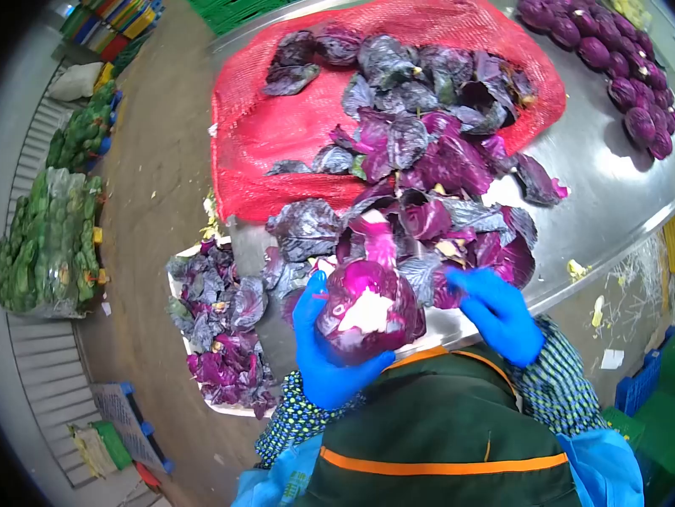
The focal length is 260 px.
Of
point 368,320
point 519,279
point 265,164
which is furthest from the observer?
point 265,164

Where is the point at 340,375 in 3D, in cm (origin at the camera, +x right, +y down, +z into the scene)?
(0.2, 11.9, 23.5)

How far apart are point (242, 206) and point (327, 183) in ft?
0.56

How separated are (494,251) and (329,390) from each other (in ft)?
1.24

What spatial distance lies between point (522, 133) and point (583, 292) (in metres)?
1.31

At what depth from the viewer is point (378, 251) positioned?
293 mm

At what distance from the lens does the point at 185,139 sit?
1.64 m

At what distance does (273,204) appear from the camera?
1.579 feet

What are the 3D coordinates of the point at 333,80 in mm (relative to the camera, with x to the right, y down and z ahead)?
(-16, -424, 536)

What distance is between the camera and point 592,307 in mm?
999

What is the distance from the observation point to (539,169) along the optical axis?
1.234 feet

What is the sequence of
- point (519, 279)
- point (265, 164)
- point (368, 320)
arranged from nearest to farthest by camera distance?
point (368, 320) → point (519, 279) → point (265, 164)

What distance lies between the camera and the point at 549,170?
0.41m

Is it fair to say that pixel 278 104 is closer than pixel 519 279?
No

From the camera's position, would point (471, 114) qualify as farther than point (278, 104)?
No

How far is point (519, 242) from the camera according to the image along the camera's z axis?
0.39m

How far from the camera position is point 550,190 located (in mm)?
376

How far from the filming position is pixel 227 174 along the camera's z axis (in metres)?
0.45

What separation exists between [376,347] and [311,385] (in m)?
0.09

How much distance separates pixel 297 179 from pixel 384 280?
0.31 metres

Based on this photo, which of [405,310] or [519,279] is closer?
[405,310]

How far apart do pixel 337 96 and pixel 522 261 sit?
0.54 meters

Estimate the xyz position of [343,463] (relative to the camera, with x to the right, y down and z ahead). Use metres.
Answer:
(0.001, 0.178, 0.167)
